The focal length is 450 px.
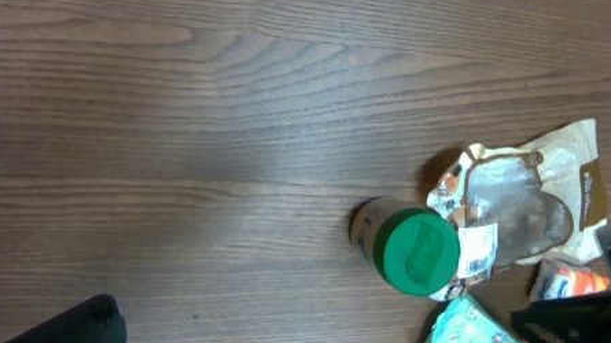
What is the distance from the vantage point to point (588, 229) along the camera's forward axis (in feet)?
1.47

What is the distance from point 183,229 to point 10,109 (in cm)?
15.3

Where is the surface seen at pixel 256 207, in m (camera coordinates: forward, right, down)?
(0.390, -0.041, 0.031)

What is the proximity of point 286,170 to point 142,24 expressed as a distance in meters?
0.16

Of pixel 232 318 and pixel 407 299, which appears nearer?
pixel 232 318

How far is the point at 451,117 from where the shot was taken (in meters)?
0.42

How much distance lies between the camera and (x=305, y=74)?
38.7 cm

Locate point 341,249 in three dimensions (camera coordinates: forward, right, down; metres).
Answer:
(0.408, 0.034, 0.071)

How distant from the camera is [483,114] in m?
0.42

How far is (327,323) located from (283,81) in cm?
22.2

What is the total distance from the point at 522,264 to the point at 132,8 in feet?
1.42

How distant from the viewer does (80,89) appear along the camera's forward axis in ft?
1.17

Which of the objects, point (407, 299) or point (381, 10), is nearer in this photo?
point (381, 10)

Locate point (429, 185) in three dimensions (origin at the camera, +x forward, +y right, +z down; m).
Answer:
(0.420, 0.119, 0.014)

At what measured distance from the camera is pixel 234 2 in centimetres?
37.1

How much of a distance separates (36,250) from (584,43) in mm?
543

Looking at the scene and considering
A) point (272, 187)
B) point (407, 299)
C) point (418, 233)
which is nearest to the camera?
point (418, 233)

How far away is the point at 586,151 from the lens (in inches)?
17.40

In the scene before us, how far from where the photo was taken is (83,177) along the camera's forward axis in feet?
1.19

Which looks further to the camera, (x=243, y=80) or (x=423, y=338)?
(x=423, y=338)

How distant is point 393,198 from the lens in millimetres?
398

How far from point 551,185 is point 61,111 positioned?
43.3 cm

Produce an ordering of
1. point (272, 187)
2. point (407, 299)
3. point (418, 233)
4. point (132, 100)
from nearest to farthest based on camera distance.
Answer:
point (418, 233) → point (132, 100) → point (272, 187) → point (407, 299)
